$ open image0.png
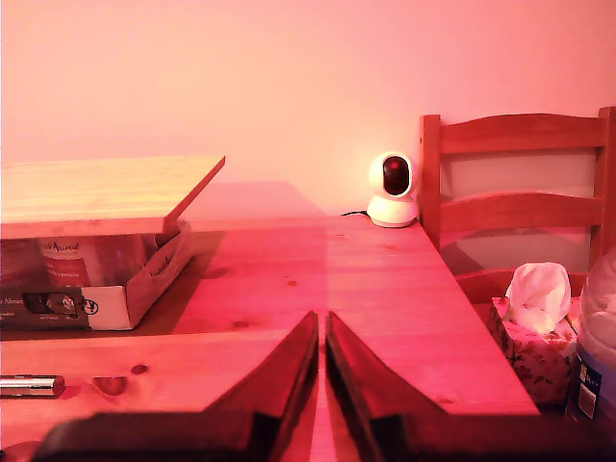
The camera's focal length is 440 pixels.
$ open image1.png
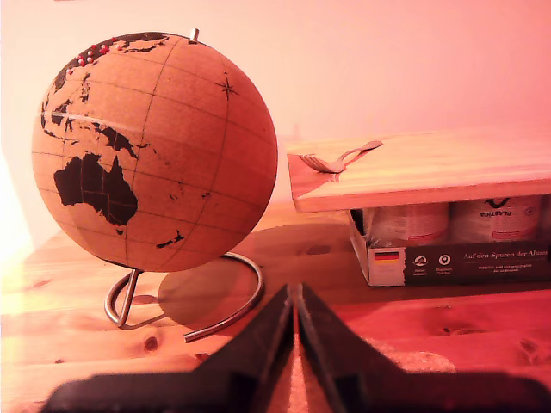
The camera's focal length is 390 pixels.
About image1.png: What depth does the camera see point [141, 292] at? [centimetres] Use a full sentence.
The estimated depth of point [141, 292] from the camera is 53.3 cm.

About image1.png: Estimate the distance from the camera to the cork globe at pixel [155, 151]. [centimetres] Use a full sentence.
The range from the camera to the cork globe at pixel [155, 151] is 32.8 cm.

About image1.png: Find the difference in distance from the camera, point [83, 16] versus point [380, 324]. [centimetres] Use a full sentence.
Behind point [380, 324], at a greater camera distance, sits point [83, 16], by 20.2 cm.

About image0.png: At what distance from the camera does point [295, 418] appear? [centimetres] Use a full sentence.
Relative to the camera, point [295, 418] sits at a depth of 8.6 cm.

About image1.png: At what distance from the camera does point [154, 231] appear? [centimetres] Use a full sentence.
In camera coordinates, point [154, 231] has a depth of 35.4 cm.

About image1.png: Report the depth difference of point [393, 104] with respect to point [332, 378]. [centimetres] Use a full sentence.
Depth-wise, point [393, 104] exceeds point [332, 378] by 61.1 cm.

